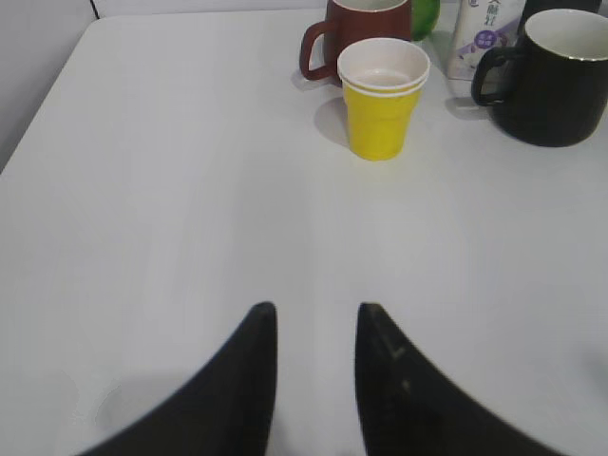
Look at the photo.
Q: How far does the TCP still need to travel forward to reach the level of the cup located at [549, 99] in inches? Roughly is fine.
A: 11 inches
Q: To aim at the cup located at [549, 99], where should the TCP go, across and up or down in inches? Roughly is fine.
A: 8 inches right, 1 inch up
